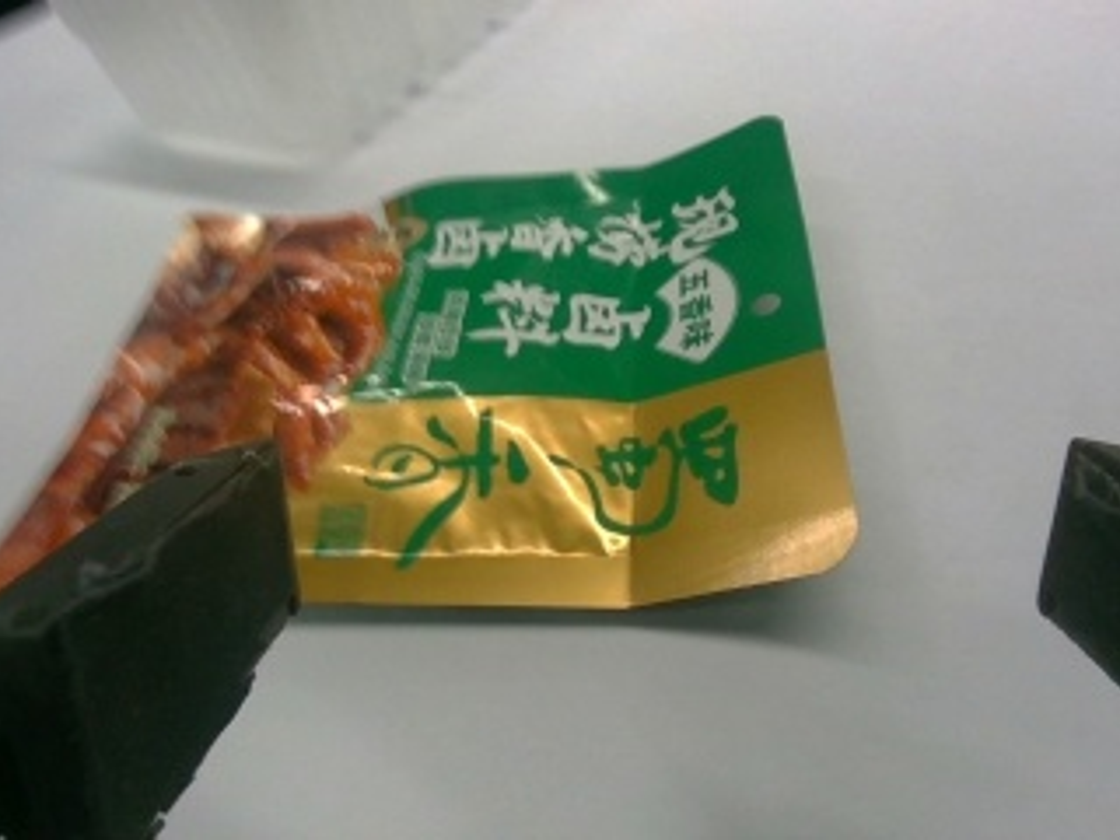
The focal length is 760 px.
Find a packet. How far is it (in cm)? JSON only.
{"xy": [523, 358], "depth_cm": 22.1}
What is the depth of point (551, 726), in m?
0.169
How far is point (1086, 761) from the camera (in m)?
0.150
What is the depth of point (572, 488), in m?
0.196
